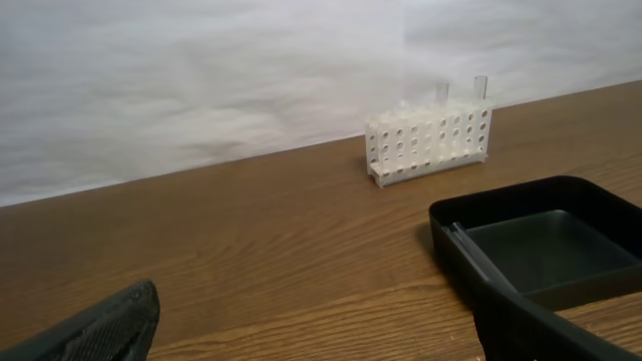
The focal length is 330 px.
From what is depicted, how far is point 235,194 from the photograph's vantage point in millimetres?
522

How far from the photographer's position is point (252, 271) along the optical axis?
36.4cm

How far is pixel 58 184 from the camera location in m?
0.60

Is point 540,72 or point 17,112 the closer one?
point 17,112

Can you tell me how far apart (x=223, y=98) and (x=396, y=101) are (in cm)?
33.0

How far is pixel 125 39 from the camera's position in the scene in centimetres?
51.2

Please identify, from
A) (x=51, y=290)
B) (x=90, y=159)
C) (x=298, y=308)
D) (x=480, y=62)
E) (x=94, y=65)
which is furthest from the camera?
(x=480, y=62)

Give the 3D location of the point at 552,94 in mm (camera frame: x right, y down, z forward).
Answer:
(517, -188, 699)

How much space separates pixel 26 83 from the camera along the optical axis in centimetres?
51.8

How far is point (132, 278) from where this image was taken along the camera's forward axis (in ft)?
1.25

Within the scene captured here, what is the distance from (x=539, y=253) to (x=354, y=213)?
0.21m

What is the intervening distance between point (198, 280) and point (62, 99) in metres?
0.42

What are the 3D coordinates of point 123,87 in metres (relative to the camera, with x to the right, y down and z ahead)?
(-0.319, -0.158, 0.543)

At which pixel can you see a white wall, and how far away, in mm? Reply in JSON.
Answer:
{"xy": [202, 80], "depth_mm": 558}

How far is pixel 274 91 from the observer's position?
23.12 inches

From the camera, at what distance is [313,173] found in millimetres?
545

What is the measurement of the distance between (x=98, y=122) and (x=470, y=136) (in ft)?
2.01
